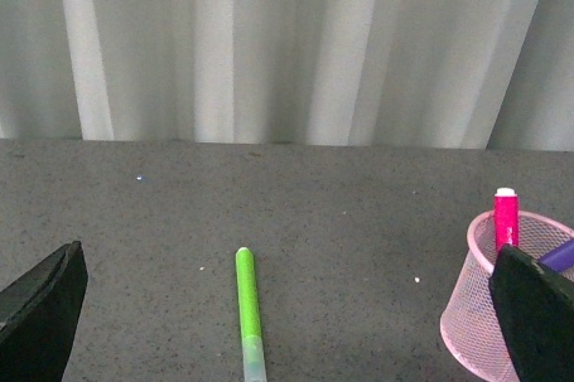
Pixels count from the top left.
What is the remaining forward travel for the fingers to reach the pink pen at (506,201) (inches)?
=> 7.4 inches
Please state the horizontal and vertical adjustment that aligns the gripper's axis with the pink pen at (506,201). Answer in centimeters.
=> right 16.5 centimeters, then down 11.6 centimeters
